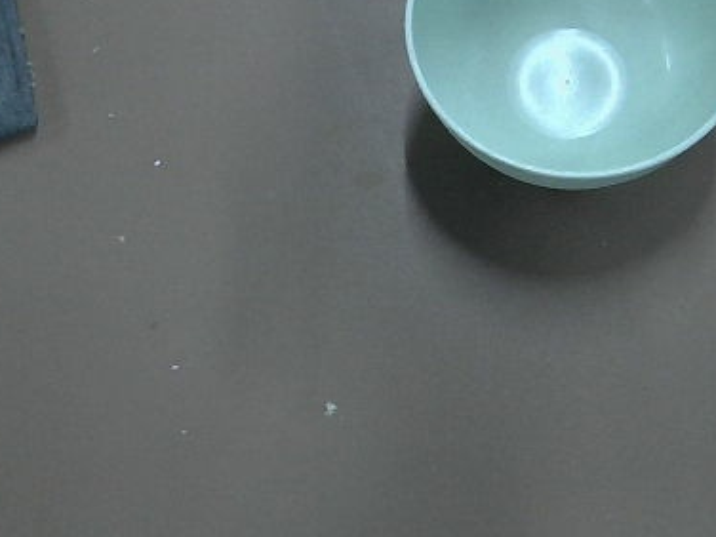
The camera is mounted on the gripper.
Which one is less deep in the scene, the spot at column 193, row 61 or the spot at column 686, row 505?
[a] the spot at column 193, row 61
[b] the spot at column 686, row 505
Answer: b
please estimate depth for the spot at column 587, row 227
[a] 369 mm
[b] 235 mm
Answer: a
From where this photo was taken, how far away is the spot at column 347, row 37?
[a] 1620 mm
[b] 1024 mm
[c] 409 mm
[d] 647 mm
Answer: c
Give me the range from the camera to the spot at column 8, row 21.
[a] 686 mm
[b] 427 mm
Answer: b
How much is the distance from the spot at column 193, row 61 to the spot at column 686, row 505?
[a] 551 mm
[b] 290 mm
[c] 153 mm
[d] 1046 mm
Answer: b
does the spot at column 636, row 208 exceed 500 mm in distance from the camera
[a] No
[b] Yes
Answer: a
